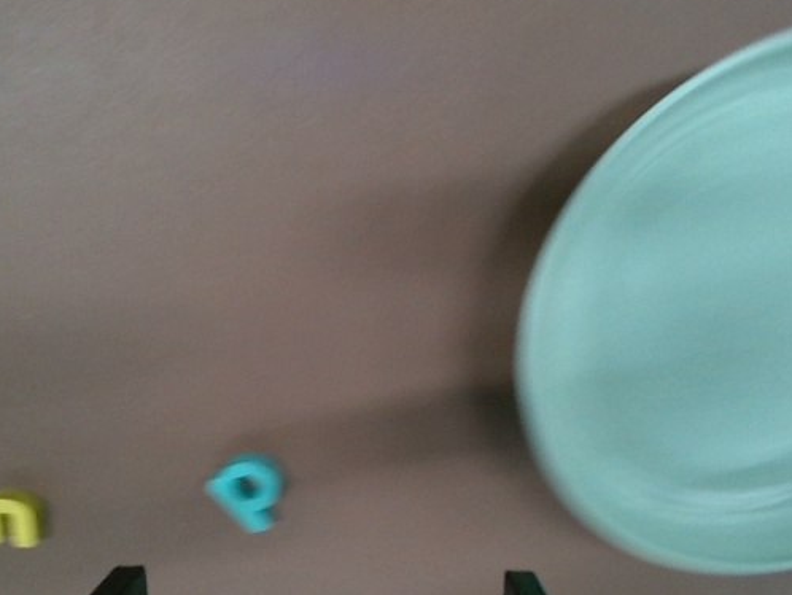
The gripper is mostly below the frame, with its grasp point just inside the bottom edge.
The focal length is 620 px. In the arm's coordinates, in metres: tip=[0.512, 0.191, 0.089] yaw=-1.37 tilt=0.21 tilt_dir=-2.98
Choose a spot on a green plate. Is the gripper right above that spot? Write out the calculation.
Green plate: at (697, 349)
Spot straight below the gripper: (344, 433)
Error right in the image ~ 0.138 m
Error up in the image ~ 0.035 m
Image right, in the arm's axes = (cos(yaw), sin(yaw)) = (cos(-1.37), sin(-1.37)) = (0.199, -0.980)
Image up, in the arm's axes = (-sin(yaw), cos(yaw)) = (0.980, 0.199)
Move = error right * image right + error up * image up = 0.138 * (0.199, -0.980) + 0.035 * (0.980, 0.199) = (0.062, -0.128) m
New position = tip + move = (0.512, 0.191) + (0.062, -0.128) = (0.574, 0.063) m
Distance to move = sqrt(0.062**2 + (-0.128)**2) = 0.142 m
Lined up (within 0.02 m)? 0.142 >= 0.02, so no
